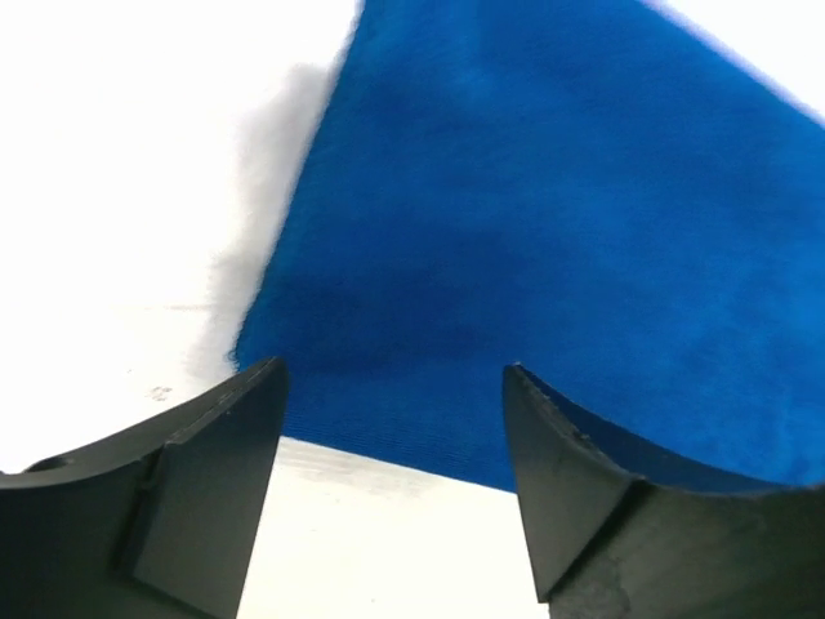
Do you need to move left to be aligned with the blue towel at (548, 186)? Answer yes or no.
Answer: No
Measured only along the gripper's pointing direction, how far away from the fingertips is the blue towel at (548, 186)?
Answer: It's 5.8 centimetres.
